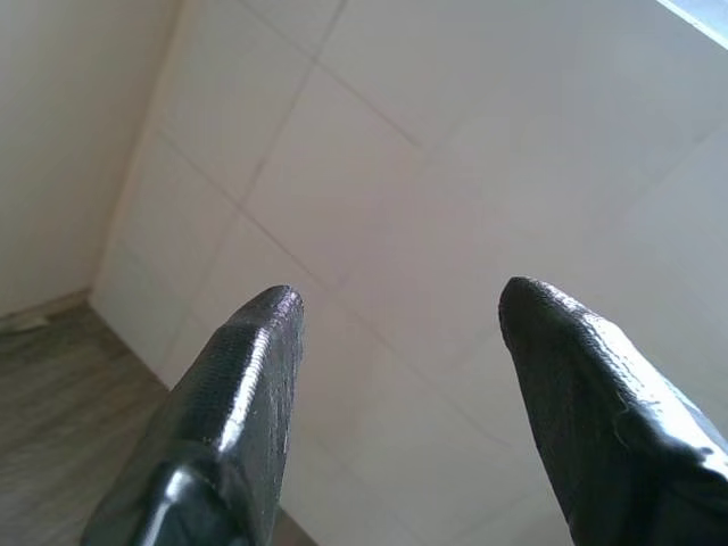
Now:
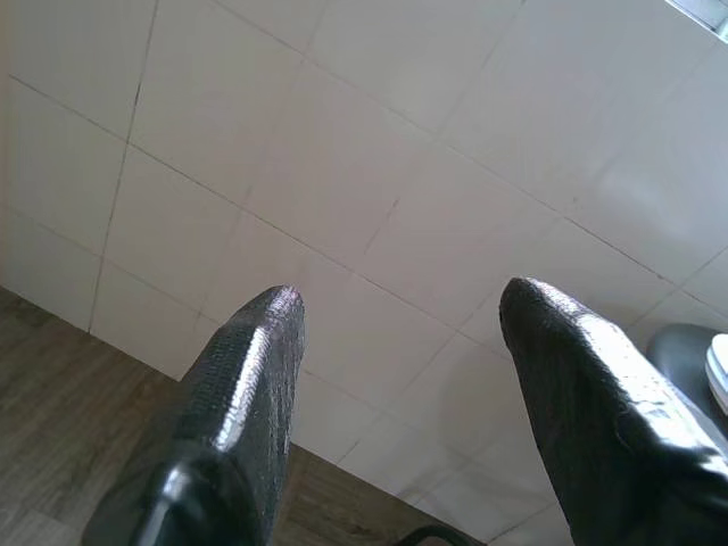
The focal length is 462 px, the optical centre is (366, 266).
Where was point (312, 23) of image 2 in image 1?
[450, 130]
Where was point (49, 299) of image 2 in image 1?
[131, 335]
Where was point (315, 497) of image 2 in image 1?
out of view
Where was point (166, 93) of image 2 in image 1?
[289, 170]
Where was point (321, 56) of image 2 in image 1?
[452, 163]
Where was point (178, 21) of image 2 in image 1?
[317, 107]
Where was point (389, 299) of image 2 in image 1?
[470, 427]
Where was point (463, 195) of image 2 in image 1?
hidden
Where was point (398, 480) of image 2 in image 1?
out of view
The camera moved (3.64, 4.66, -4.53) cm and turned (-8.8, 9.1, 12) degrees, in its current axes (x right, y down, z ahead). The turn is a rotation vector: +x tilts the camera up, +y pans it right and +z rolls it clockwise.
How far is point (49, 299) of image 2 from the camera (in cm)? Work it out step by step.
Same point in image 1: (131, 335)
Lens distortion: small
Corrected for the turn = (131, 335) rotated by (8.8, -9.1, -12) degrees = (51, 326)
Disparity in y = 326 - 299 = 27 px
Pixels from centre = 326 - 266 = 60 px
Depth = (focal length · move down - pixels from centre · move ahead) / disparity = (462 · 4.66 - 60 · (-4.53)) / 27 = (2152.92 - (-271.8)) / 27 = 2424.72 / 27 = 89.8 cm
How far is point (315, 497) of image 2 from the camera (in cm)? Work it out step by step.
Same point in image 1: out of view, so can't triangulate
Estimated depth ≈ 89.6 cm
